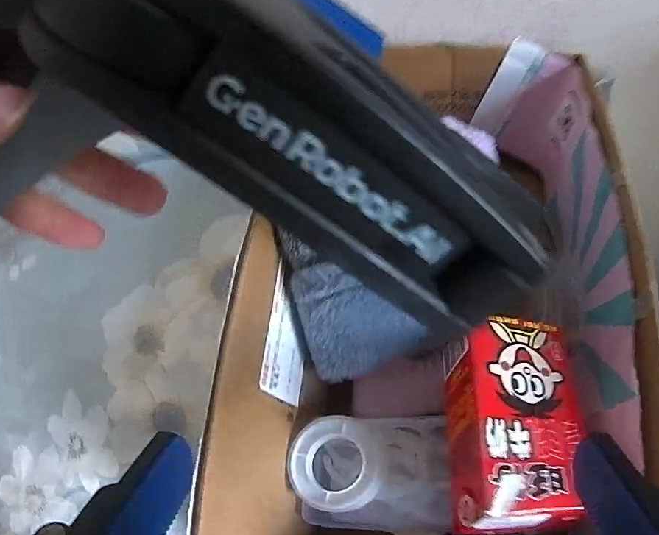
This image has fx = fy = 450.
Of the pair the point at [131, 243] and the point at [616, 460], the one farther out is the point at [131, 243].
Of the pair the point at [117, 326] and the point at [349, 391], the one farther out is the point at [117, 326].
Of the pair the floral cloth at [34, 366] and the point at [311, 451], the one farther out is the floral cloth at [34, 366].
Along the camera's viewing axis, the point at [473, 118] is 279 mm out.
The point at [87, 461] is at a depth of 268 mm.
